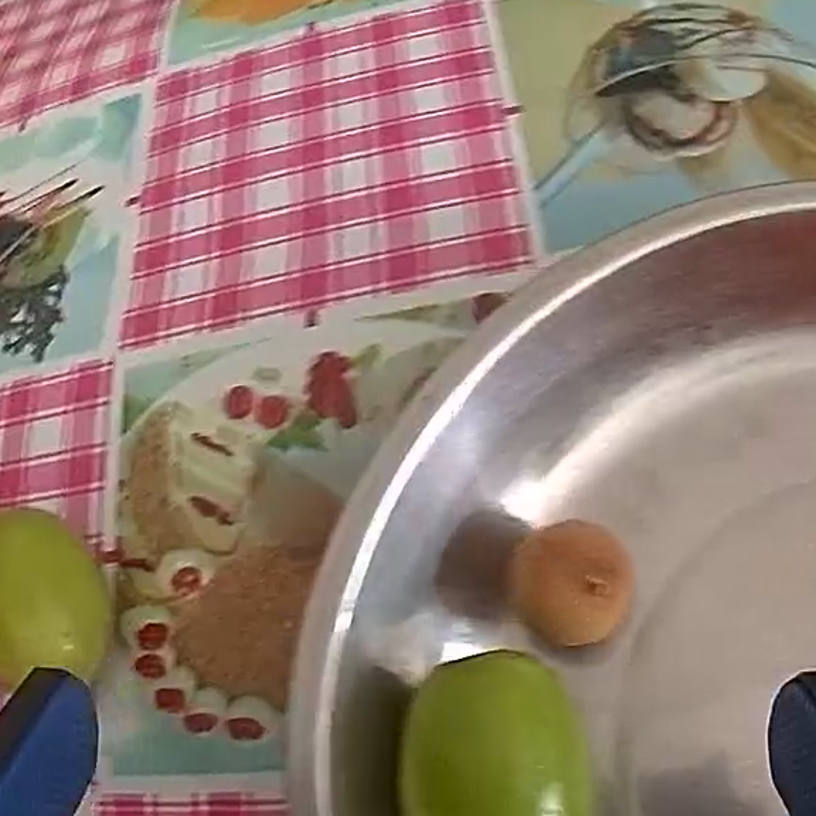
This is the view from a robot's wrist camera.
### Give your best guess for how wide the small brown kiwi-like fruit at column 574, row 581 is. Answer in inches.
Best guess: 1 inch.

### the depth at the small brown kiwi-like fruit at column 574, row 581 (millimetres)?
The depth is 165 millimetres.

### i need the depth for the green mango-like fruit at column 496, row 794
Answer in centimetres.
About 14 centimetres.

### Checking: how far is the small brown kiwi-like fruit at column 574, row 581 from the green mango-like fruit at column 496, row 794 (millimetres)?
Estimated: 44 millimetres.

